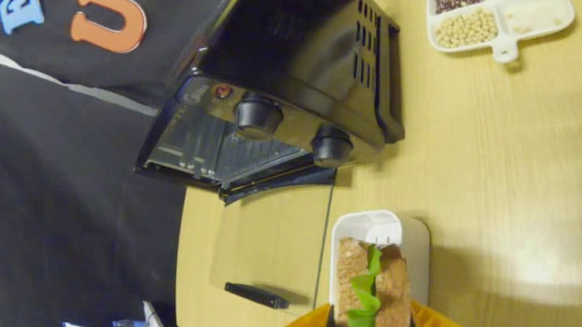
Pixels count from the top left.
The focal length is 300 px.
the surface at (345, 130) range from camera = 22 cm.
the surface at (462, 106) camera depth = 22 cm.
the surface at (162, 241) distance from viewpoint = 120 cm.
